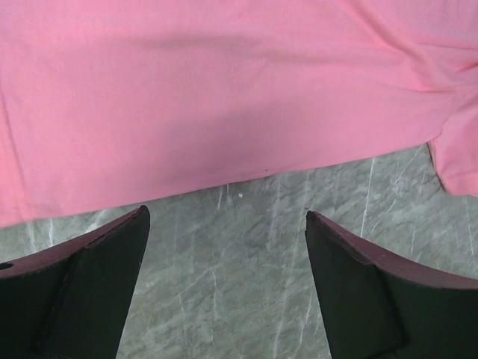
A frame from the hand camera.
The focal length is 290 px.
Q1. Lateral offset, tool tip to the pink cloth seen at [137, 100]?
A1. Centering the tool tip on the pink cloth calls for a sideways translation of 7.0 cm left.

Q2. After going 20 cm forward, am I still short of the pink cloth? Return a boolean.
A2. false

